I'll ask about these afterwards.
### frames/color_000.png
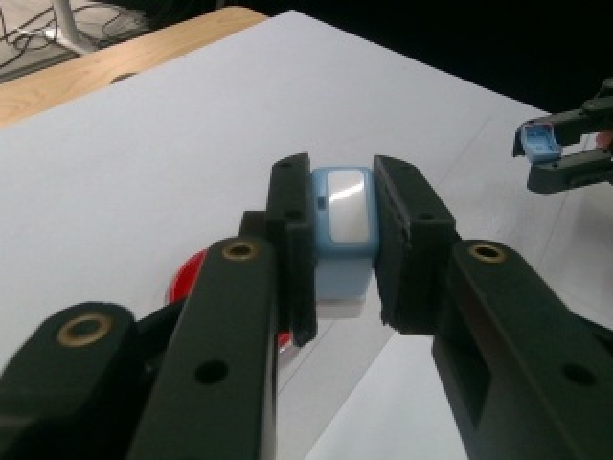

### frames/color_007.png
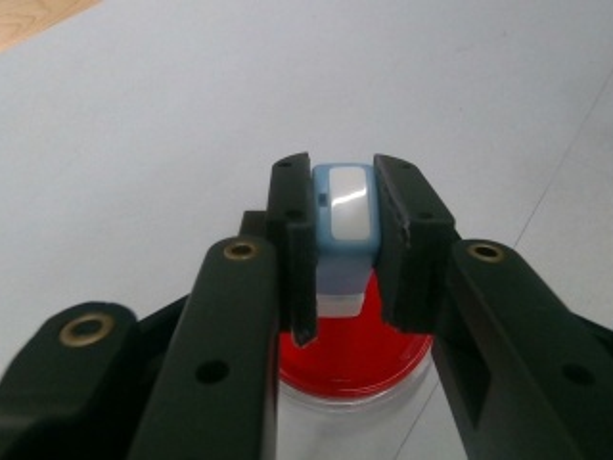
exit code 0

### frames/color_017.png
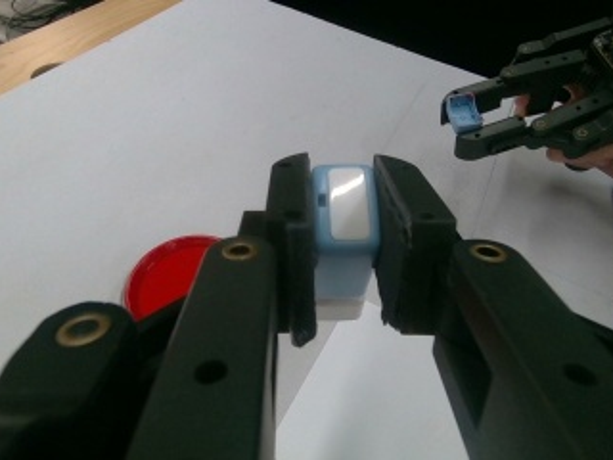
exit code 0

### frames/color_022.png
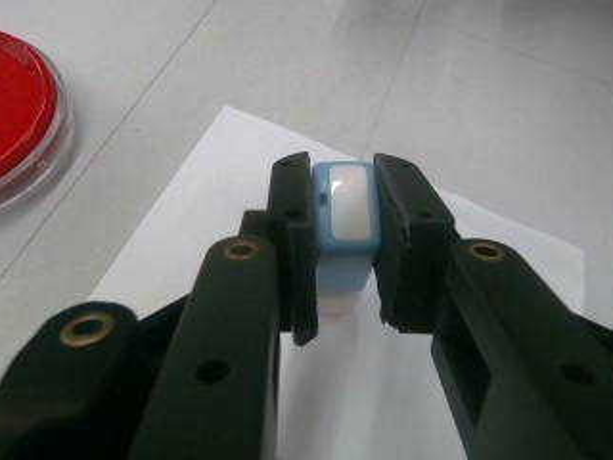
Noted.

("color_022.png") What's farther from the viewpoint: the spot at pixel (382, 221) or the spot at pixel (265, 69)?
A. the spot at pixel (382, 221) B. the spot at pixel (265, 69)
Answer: B. the spot at pixel (265, 69)
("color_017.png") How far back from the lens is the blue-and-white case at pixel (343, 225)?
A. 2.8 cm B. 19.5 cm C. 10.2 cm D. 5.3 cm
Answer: C. 10.2 cm
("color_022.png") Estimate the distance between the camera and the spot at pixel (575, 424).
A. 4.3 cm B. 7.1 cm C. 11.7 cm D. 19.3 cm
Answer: A. 4.3 cm
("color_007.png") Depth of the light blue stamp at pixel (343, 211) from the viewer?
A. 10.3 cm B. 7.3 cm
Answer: A. 10.3 cm
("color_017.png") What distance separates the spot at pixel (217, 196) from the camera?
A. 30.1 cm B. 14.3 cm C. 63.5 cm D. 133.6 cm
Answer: A. 30.1 cm
